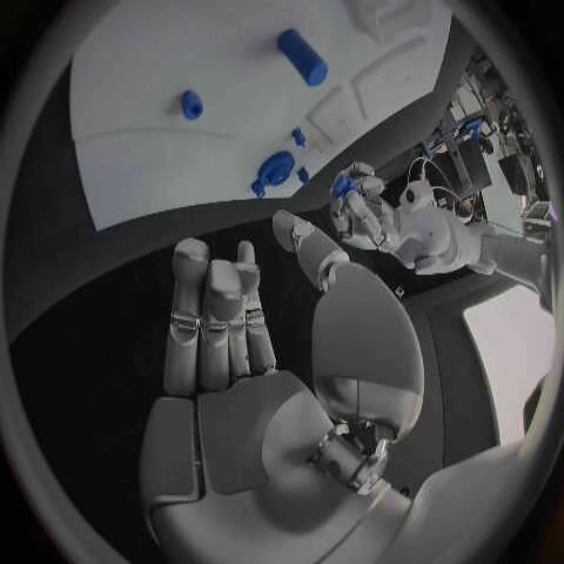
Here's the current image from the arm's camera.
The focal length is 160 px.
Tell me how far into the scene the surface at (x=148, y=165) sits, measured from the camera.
The surface at (x=148, y=165) sits about 10.0 centimetres away.
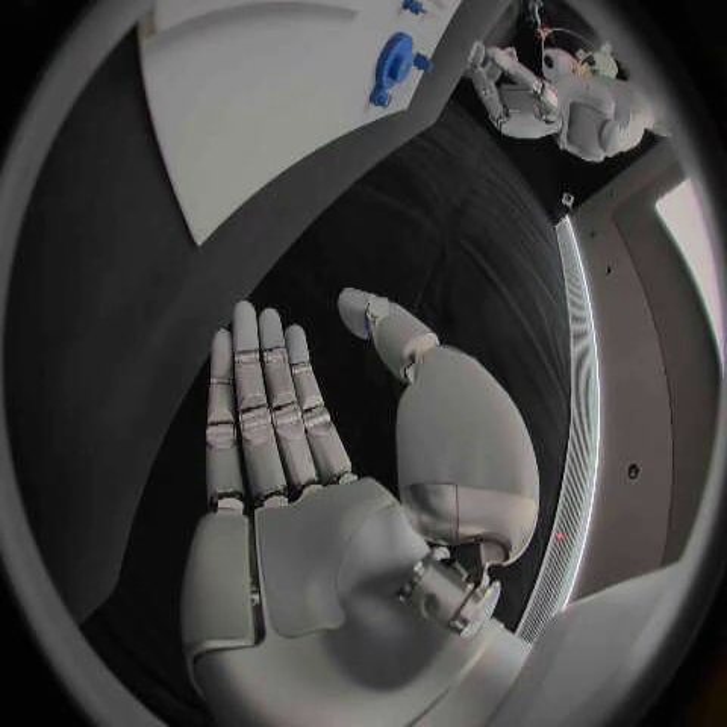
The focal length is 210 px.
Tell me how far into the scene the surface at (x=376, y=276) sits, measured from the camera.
The surface at (x=376, y=276) sits about 61.8 centimetres away.
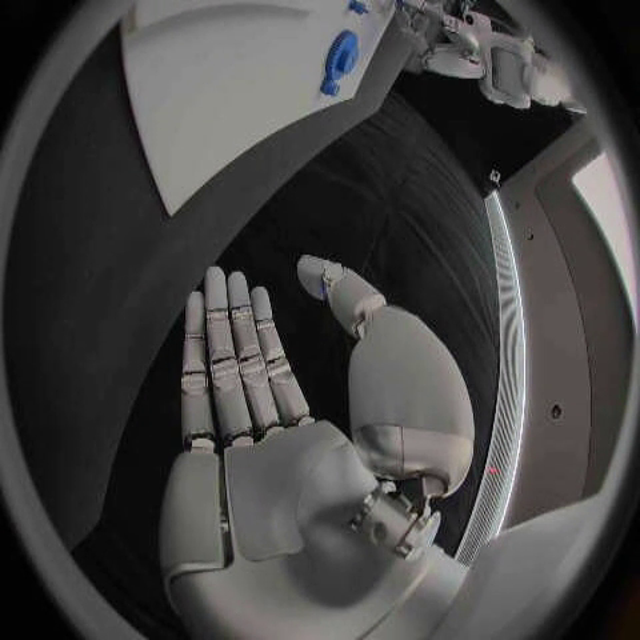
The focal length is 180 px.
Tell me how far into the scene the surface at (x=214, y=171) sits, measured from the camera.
The surface at (x=214, y=171) sits about 12.8 centimetres away.
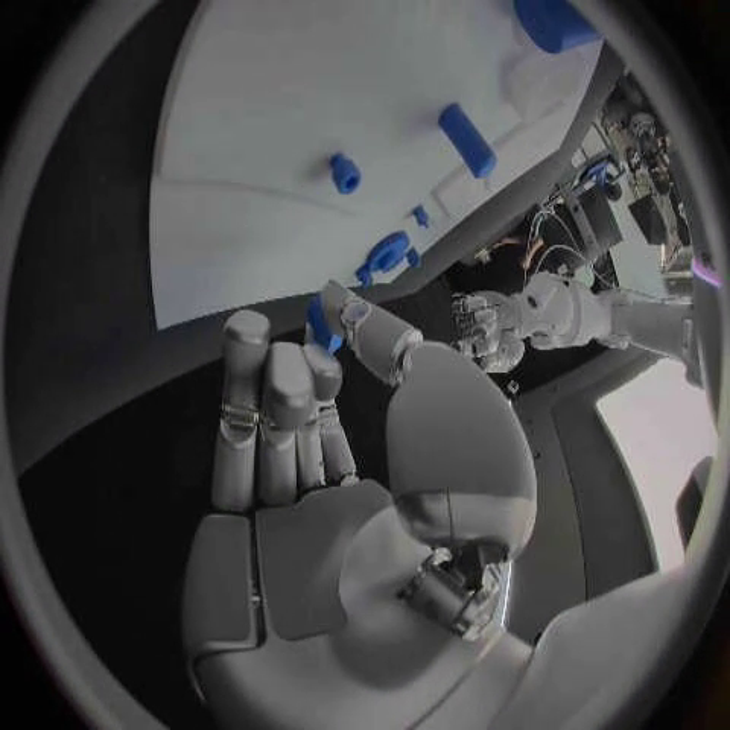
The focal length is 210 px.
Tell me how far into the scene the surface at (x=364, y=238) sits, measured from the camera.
The surface at (x=364, y=238) sits about 19.4 centimetres away.
